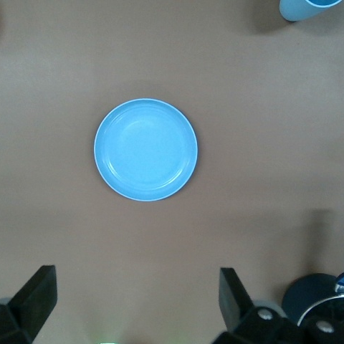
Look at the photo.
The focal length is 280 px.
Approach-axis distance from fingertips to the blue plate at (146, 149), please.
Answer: Approx. 39.6 cm.
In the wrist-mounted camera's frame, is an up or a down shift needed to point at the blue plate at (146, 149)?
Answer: Up, in the camera frame.
